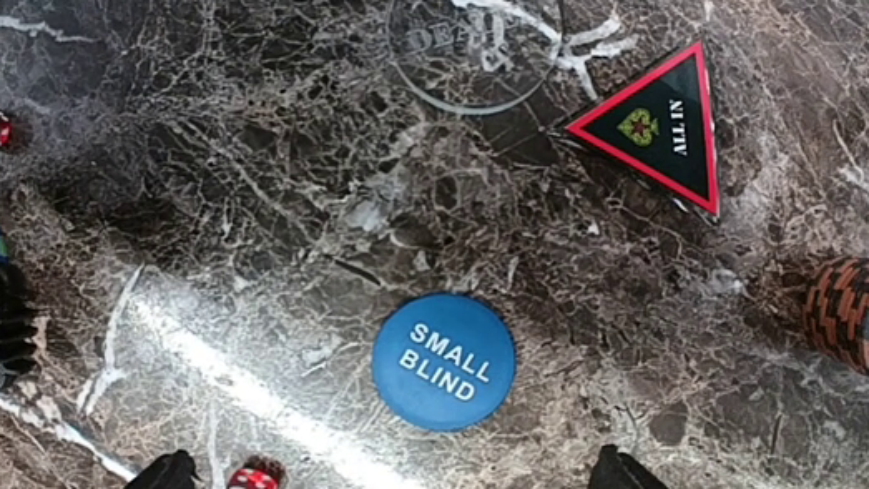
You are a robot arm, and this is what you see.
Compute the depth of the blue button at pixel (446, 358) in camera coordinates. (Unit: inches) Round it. The blue button at pixel (446, 358) sits about 7 in away.
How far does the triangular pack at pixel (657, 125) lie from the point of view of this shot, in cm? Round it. I'd say 18 cm.
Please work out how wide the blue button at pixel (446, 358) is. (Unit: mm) Best guess: 49 mm.
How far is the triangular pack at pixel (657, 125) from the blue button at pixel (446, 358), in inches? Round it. About 4 in, straight-line.
